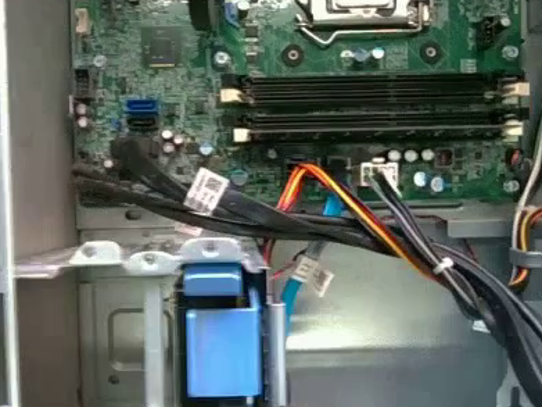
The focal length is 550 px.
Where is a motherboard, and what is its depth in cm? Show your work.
Position in the image: (264, 31)
Endpoints: (72, 47), (521, 47)
Span in pixels = 521 - 72 = 449 px
Real span ≈ 24.6 cm
Depth = focal length · real span / span in pixels = 550 · 24.6 / 449 = 30.1 cm
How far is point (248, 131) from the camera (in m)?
0.280
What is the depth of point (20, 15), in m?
0.223
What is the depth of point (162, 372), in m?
0.167
